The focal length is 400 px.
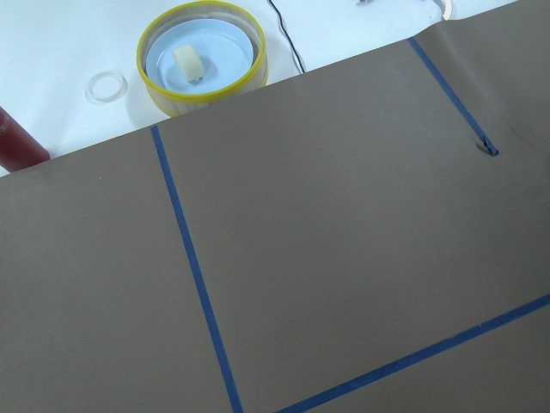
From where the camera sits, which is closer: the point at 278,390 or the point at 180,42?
the point at 278,390

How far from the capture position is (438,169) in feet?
1.655

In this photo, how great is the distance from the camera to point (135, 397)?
41.5cm

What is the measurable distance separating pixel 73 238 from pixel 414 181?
1.408 ft

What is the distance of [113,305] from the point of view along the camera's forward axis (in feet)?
1.493

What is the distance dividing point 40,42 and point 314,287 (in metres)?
0.593

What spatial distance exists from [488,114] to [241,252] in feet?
1.235

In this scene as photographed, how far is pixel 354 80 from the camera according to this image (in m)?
0.569

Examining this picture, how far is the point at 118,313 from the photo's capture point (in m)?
0.451

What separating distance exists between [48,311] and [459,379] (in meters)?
0.455

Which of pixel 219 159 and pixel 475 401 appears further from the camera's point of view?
pixel 219 159

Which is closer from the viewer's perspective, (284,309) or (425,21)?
(284,309)

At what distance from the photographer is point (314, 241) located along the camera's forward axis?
0.474 meters

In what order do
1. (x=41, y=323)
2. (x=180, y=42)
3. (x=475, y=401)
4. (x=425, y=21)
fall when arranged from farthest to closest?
(x=425, y=21) → (x=180, y=42) → (x=41, y=323) → (x=475, y=401)

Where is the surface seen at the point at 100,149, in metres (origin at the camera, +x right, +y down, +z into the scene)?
(-0.238, -0.080, 0.542)

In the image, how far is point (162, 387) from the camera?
418mm

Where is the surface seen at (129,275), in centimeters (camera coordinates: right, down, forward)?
(-17.1, 7.9, 46.8)

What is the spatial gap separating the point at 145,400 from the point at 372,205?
1.096 feet

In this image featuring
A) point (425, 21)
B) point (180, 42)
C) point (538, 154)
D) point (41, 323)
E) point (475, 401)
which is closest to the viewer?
point (475, 401)

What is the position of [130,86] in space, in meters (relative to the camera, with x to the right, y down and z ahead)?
(-0.220, -0.185, 0.607)

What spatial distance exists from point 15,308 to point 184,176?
0.814ft

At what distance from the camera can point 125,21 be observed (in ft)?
2.171

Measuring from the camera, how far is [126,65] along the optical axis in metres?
0.623
